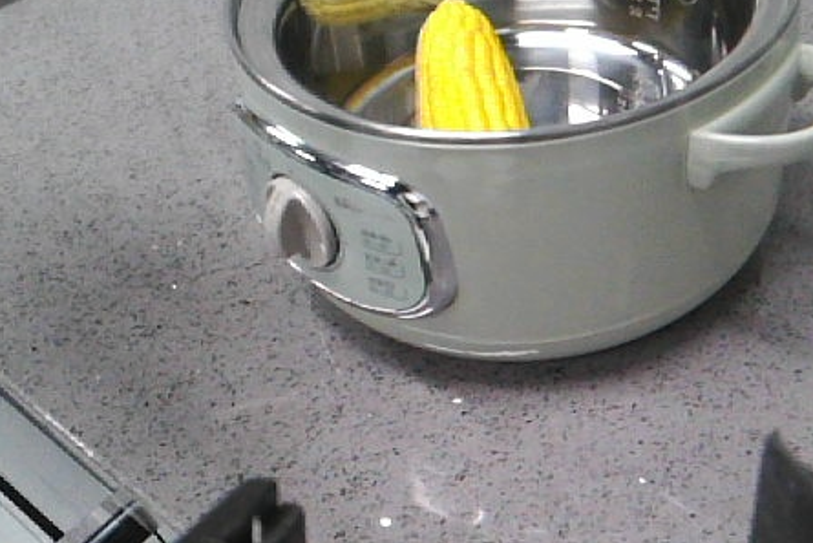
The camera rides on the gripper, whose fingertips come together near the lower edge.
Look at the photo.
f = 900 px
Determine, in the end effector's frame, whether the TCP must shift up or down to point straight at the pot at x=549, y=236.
down
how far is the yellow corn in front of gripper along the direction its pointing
31.8 centimeters
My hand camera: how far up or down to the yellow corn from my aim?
2.1 centimeters up
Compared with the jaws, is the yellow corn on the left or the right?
left
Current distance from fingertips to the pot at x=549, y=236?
21.7 centimeters
